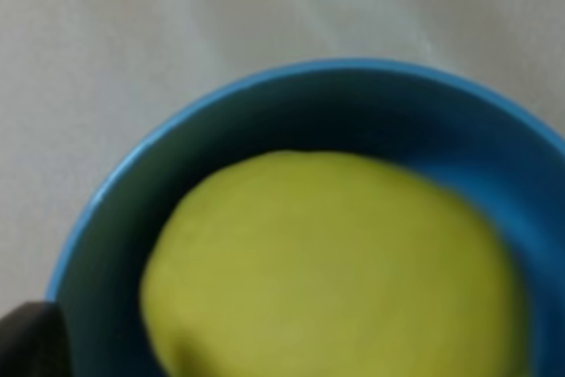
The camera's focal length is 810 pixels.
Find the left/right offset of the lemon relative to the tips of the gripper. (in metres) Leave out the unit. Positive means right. -0.005
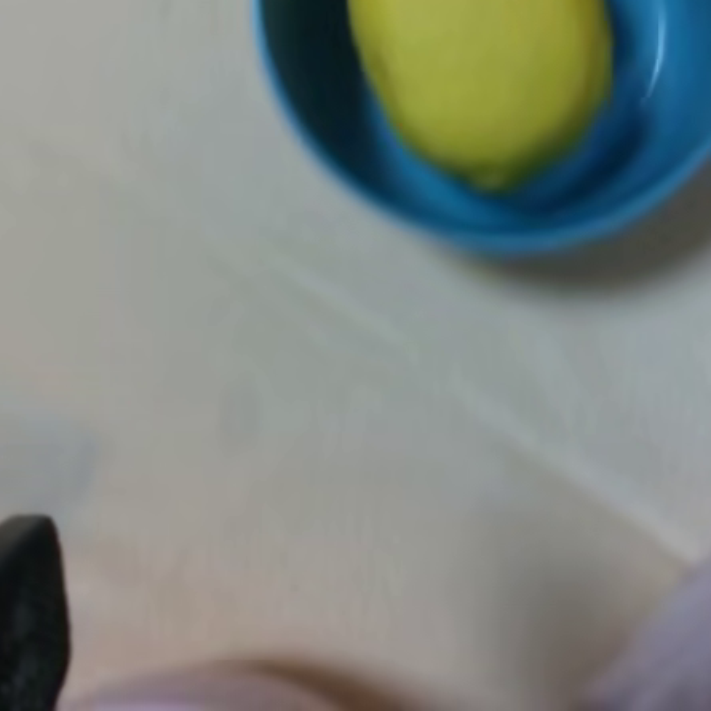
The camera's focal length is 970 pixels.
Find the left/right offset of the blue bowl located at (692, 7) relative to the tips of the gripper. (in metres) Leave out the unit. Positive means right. 0.074
